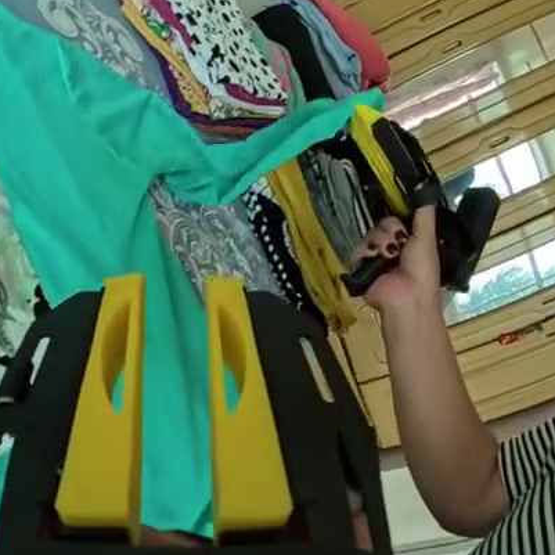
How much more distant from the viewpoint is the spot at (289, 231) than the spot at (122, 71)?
12.7 inches.
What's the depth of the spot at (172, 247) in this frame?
27.6 inches.
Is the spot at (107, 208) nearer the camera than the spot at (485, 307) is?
Yep.
